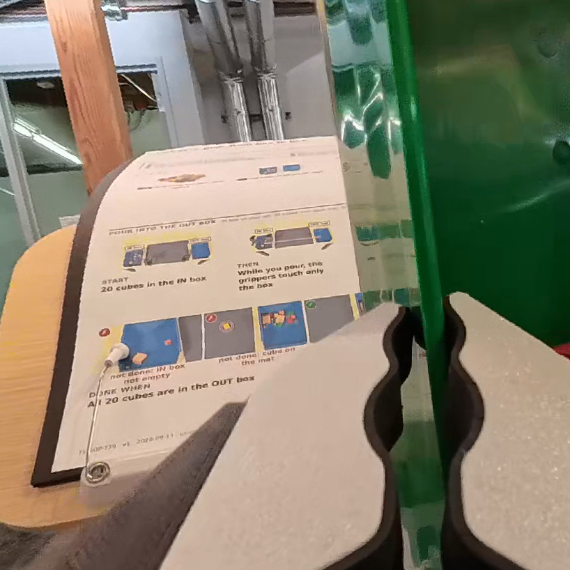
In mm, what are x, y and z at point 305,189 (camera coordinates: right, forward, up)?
(23, 477, 75)

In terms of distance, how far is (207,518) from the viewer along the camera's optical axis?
0.248 ft

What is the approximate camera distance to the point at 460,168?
196 millimetres

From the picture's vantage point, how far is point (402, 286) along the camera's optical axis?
12.8 cm

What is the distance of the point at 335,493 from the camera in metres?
0.075

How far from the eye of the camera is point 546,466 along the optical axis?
0.072 metres

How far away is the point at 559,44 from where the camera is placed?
0.672 ft

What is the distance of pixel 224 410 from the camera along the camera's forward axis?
0.318ft

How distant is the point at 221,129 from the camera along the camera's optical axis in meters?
4.620

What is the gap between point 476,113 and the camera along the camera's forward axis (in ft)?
0.650

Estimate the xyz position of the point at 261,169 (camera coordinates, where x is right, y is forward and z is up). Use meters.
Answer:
(-0.013, 0.527, 0.097)
